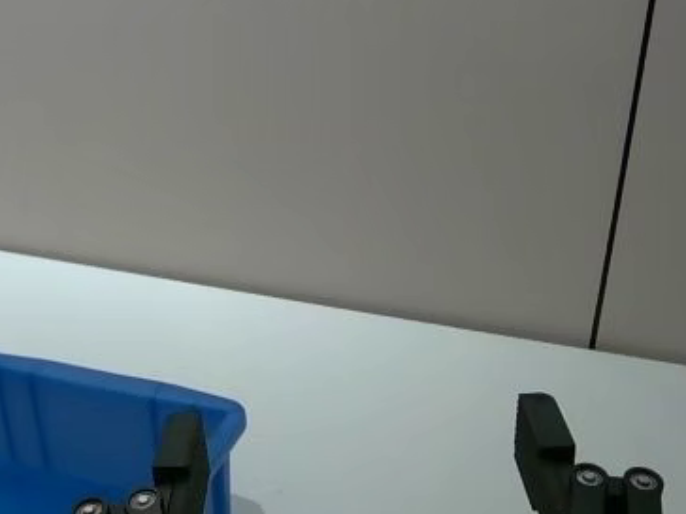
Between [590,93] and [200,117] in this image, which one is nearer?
[590,93]

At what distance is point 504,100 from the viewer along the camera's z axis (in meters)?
0.51

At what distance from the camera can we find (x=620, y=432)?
47.7 cm

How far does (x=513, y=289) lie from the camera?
56.9cm

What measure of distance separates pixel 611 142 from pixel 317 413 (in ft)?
0.88

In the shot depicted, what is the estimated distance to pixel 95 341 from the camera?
22.07 inches

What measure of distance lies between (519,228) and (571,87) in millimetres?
110

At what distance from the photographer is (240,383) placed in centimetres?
51.9

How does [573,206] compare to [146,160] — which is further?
[146,160]

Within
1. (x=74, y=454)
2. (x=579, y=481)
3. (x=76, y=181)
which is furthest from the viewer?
(x=76, y=181)

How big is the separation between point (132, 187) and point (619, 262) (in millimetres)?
395

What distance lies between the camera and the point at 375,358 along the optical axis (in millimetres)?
548

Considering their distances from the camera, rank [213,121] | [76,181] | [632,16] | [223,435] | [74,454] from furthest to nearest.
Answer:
[76,181] > [213,121] > [632,16] > [74,454] > [223,435]

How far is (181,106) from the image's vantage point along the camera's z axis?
23.04 inches

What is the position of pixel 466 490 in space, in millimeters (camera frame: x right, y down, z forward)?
(71, 135, 432)

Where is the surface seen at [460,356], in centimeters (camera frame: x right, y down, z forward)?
(8.6, 7.3, 54.7)

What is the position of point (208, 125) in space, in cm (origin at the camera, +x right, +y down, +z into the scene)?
(-10.7, -10.5, 58.6)

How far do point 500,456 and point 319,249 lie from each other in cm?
22.8

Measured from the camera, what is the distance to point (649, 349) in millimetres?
555

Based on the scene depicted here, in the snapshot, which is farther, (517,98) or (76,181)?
(76,181)

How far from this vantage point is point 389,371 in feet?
1.75

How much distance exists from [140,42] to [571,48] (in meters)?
0.32

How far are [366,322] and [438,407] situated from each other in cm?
11.1
